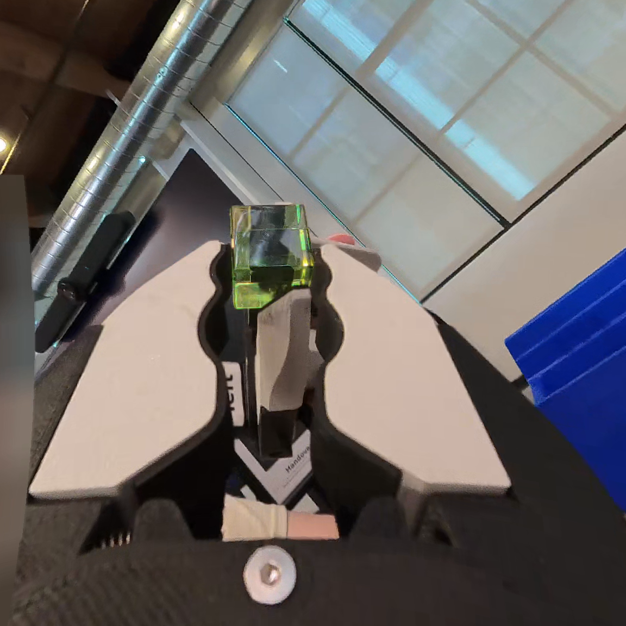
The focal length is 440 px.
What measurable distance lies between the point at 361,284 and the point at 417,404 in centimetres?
3.7

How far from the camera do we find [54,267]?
299.2 centimetres

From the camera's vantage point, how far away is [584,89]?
2430 mm

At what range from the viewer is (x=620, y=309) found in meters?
0.497

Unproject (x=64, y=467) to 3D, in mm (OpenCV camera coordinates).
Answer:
(-38, 23, 65)

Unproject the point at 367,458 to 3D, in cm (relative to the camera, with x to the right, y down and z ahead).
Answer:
(0.8, 2.2, 7.1)

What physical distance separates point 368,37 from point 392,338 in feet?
10.518

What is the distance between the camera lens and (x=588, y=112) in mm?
2449

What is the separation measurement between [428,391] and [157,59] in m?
2.892

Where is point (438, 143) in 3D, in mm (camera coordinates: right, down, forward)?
(780, -1081, 2735)

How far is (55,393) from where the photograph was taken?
0.076m

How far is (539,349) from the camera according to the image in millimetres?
535

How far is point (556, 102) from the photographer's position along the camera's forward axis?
8.156 feet

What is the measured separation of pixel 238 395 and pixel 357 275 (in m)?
0.178

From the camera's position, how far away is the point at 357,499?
77mm

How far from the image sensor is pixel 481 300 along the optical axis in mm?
2790
